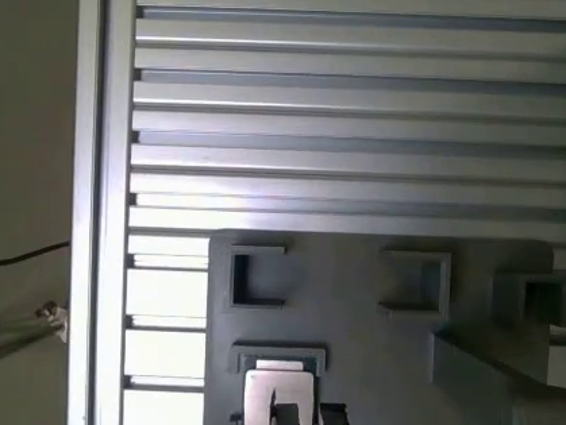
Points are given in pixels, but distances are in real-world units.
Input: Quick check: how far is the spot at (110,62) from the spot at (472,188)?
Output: Roughly 9.7 in
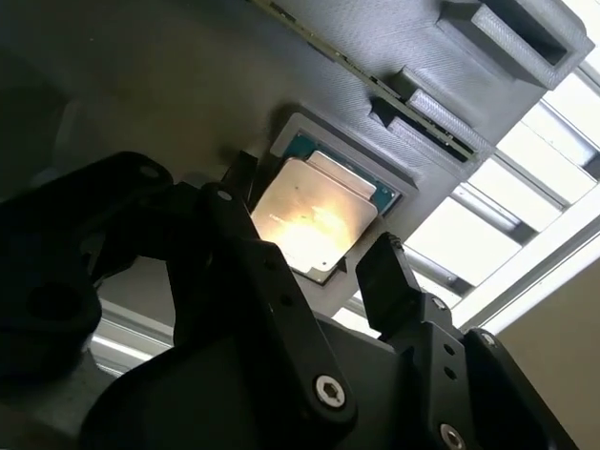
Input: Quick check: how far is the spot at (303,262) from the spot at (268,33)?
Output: Roughly 3.4 in
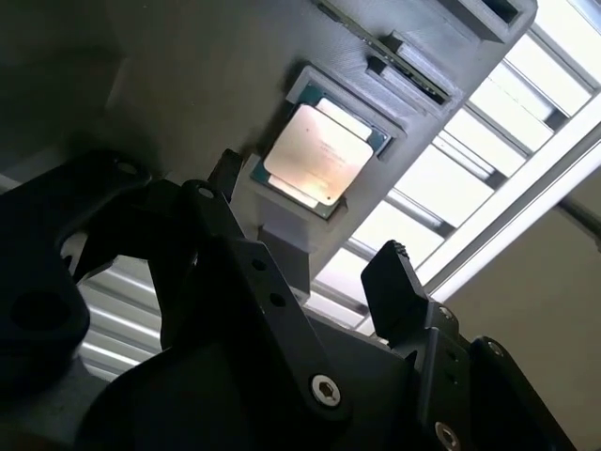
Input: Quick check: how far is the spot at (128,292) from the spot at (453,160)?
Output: Roughly 8.6 in
